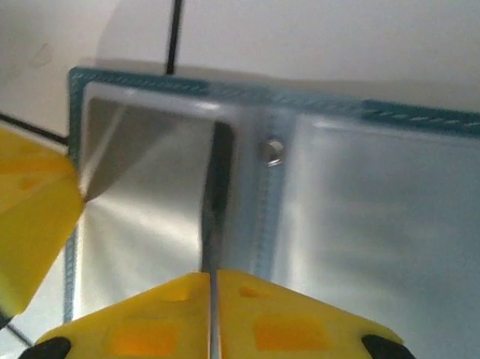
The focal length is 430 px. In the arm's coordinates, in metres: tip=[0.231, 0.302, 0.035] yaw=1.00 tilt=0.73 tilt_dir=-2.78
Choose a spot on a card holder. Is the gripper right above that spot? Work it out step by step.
Card holder: pixel (462, 120)
Spot straight below the gripper: (262, 264)
Gap right in the image ≈ 0.045 m
Gap up in the image ≈ 0.037 m
Image right, in the arm's axes = (cos(yaw), sin(yaw)) = (cos(1.00), sin(1.00)) = (0.540, 0.841)
Image up, in the arm's axes = (-sin(yaw), cos(yaw)) = (-0.841, 0.540)
Move = gap right × image right + gap up × image up = 0.045 × (0.540, 0.841) + 0.037 × (-0.841, 0.540) = (-0.007, 0.058) m
Target = tip + move = (0.231, 0.302) + (-0.007, 0.058) = (0.224, 0.360) m
Length of the move = √((-0.007)² + 0.058²) = 0.058 m
Lined up (within 0.02 m)? 0.058 ≥ 0.02, so no
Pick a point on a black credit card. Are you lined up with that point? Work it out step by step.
Black credit card: pixel (216, 187)
Spot straight below the gripper: (262, 264)
Gap right in the image ≈ -0.014 m
Gap up in the image ≈ 0.020 m
Image right, in the arm's axes = (cos(yaw), sin(yaw)) = (cos(1.00), sin(1.00)) = (0.540, 0.841)
Image up, in the arm's axes = (-sin(yaw), cos(yaw)) = (-0.841, 0.540)
Move = gap right × image right + gap up × image up = -0.014 × (0.540, 0.841) + 0.020 × (-0.841, 0.540) = (-0.024, -0.001) m
Target = tip + move = (0.231, 0.302) + (-0.024, -0.001) = (0.207, 0.301) m
Length of the move = √((-0.024)² + (-0.001)²) = 0.024 m
Lined up (within 0.02 m)? 0.024 ≥ 0.02, so no
